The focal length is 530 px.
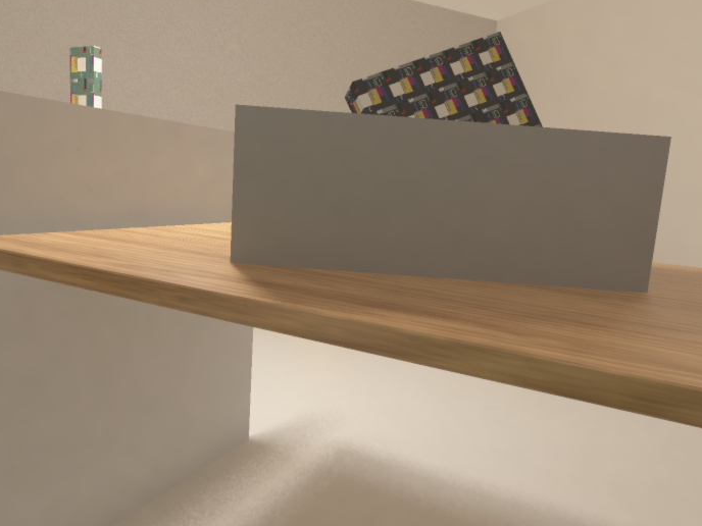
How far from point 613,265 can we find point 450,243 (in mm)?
235

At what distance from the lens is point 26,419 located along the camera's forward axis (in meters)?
1.065

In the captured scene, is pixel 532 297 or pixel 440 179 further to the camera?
pixel 440 179

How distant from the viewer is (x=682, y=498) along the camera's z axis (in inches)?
60.23

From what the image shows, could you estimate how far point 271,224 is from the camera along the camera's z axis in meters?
0.749

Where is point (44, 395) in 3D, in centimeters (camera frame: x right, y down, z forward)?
(-62.0, 26.7, 109.2)

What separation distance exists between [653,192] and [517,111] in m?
0.256

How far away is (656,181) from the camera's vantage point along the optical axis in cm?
71.8

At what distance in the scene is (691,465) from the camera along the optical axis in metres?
1.730

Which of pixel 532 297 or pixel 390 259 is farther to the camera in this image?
pixel 390 259

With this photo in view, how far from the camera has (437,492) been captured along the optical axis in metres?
1.497

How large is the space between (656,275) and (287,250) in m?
0.660

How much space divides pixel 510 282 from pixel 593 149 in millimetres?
216

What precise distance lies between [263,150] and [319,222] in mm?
126

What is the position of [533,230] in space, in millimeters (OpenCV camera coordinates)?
(257, -45, 735)

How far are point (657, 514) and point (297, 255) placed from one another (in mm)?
1367

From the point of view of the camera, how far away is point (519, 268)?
0.744 m

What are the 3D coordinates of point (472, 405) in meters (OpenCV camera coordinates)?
(0.493, 0.575, 2.116)

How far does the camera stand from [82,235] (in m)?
0.932

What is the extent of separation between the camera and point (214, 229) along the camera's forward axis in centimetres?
116.9
